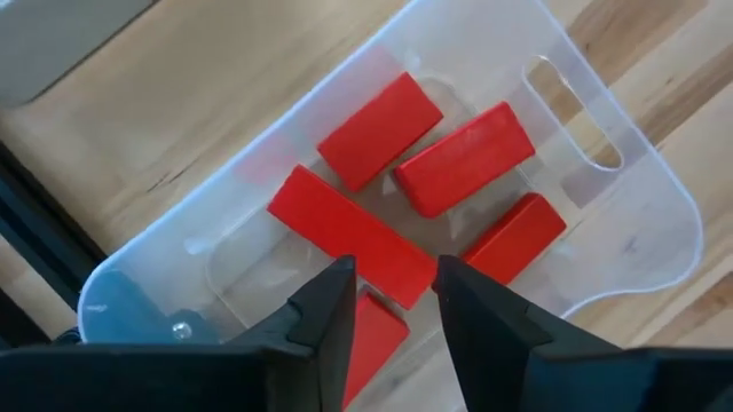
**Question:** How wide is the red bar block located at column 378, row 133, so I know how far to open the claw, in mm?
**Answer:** 28

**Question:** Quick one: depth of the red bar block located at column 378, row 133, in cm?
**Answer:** 18

